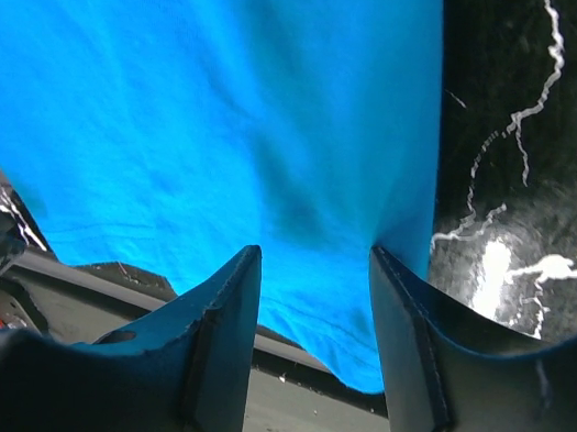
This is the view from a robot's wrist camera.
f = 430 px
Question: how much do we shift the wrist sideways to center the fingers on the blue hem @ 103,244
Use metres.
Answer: left by 0.102

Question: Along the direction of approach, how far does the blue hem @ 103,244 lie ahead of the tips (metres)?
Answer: 0.037

